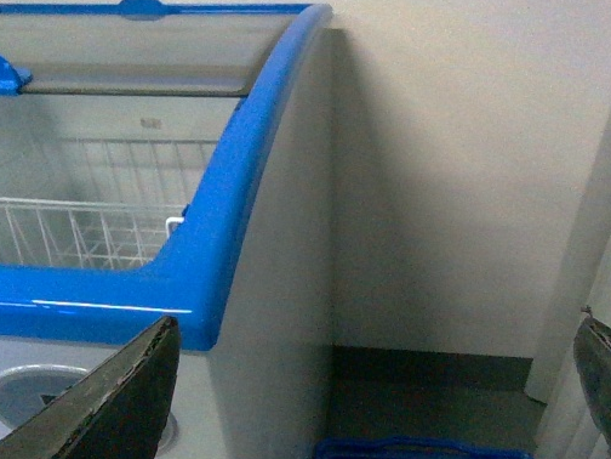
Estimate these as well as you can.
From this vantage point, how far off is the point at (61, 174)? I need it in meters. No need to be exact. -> 0.85 m.
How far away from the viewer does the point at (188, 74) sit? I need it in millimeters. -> 466 mm.
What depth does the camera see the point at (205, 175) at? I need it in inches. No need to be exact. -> 13 in.
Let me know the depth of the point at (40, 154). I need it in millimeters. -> 820 mm.
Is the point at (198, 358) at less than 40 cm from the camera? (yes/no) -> Yes.
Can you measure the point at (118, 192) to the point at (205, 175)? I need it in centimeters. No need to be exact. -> 59 cm.
